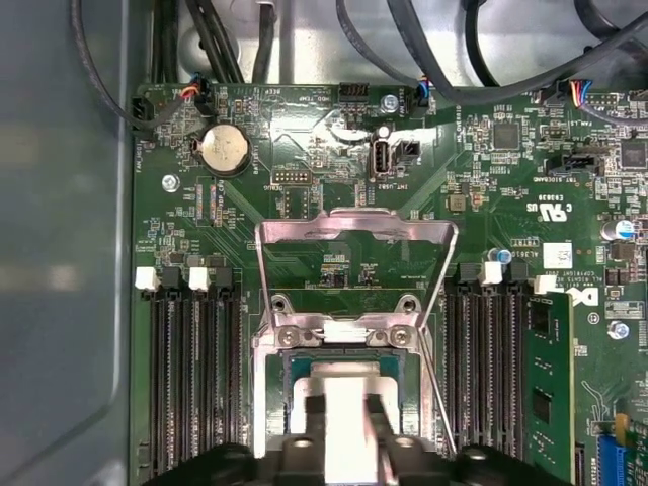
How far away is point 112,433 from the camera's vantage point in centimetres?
15.8

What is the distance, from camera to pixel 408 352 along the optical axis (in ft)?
0.558

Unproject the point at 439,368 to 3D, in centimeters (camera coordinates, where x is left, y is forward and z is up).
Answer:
(-5.0, 17.0, -5.1)

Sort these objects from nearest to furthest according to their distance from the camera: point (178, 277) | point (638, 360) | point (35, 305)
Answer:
point (35, 305) → point (178, 277) → point (638, 360)

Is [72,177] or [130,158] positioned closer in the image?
[72,177]

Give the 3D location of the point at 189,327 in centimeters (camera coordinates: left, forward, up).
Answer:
(5.5, 16.6, -3.3)

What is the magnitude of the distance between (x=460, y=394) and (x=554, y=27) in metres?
0.179

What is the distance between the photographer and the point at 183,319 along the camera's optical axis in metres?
0.166

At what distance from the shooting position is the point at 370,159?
0.173 m

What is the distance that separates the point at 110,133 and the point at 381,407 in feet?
0.481

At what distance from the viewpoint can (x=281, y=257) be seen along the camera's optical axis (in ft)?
0.564

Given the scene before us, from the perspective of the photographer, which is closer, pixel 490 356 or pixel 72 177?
pixel 72 177

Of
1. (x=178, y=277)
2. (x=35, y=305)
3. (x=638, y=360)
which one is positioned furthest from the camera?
(x=638, y=360)

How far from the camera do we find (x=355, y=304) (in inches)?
6.78

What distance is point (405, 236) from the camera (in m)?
0.173

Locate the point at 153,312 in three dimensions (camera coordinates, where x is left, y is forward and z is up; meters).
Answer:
(0.070, 0.166, -0.027)

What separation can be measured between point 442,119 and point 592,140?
68 mm

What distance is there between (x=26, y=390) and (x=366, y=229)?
128 mm

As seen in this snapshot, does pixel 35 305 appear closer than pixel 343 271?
Yes

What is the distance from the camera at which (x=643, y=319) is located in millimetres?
175

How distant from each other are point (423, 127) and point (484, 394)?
11.8 centimetres

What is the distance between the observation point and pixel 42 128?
0.118m

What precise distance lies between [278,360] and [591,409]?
0.452 ft
